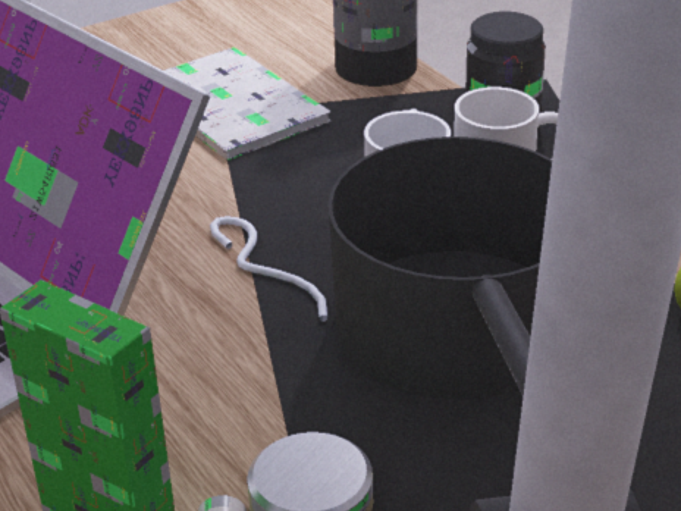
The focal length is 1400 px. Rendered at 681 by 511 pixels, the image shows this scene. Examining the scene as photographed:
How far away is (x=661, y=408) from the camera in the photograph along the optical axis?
1043 mm

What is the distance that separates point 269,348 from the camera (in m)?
1.116

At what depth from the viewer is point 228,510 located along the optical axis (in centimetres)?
92.8

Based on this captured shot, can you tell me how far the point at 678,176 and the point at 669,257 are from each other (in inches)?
1.86

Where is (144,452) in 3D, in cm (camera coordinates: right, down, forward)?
(-12.3, 12.4, 88.4)

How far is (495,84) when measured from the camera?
4.330ft

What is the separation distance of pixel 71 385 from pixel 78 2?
6.488 ft

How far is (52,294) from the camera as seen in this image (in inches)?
34.48

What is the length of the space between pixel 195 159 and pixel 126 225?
0.864 feet

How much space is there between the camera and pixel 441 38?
2.932 m

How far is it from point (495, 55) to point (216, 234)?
0.312m

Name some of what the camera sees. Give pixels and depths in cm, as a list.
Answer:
- book (247, 103): 141.9 cm
- can (310, 491): 93.5 cm
- box (93, 422): 86.9 cm

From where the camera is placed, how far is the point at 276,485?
3.086 ft

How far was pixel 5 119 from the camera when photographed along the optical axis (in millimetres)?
1206

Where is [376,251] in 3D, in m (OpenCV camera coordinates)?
(0.030, -0.003, 1.184)
